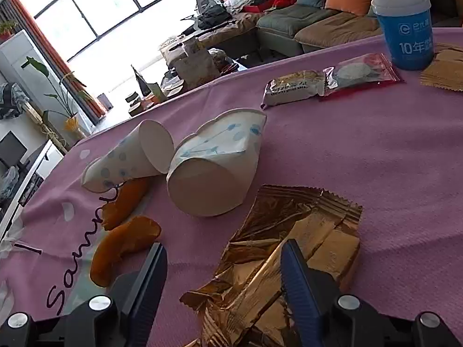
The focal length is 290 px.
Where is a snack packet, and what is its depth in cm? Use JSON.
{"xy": [369, 69], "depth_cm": 24.1}
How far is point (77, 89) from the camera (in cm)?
329.9
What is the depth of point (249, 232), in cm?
15.7
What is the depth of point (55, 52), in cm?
304.3
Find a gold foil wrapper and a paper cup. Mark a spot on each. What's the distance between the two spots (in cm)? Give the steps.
Gold foil wrapper: at (244, 315), depth ≈ 11.7 cm
Paper cup: at (143, 153), depth ≈ 24.9 cm
Difference across the image ≈ 11.6 cm
Depth difference = 24.9 − 11.7 = 13.2 cm
Total distance = √(difference across the image² + depth difference²) = √(11.6² + 13.2²) = 17.6 cm
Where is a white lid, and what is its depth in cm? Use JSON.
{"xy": [397, 0], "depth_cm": 18.1}
